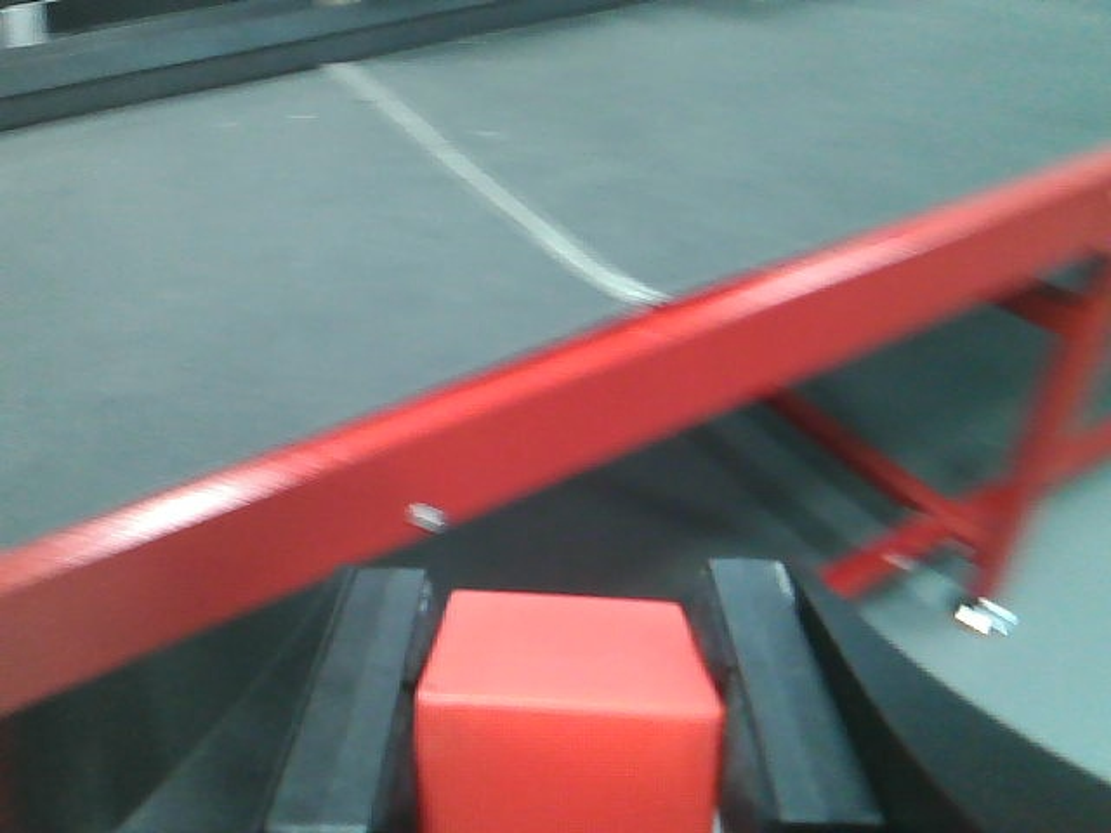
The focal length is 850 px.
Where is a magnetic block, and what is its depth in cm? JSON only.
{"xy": [571, 703], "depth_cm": 9.0}
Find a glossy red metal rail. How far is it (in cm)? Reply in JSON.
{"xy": [523, 436], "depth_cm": 61.5}
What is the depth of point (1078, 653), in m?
1.27
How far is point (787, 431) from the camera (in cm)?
172.2
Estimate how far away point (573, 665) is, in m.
0.10
